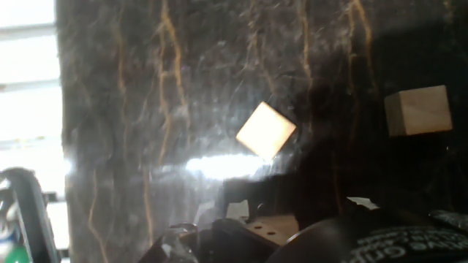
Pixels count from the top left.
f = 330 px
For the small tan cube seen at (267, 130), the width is 3 centimeters.
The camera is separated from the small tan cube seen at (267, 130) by 23 centimeters.
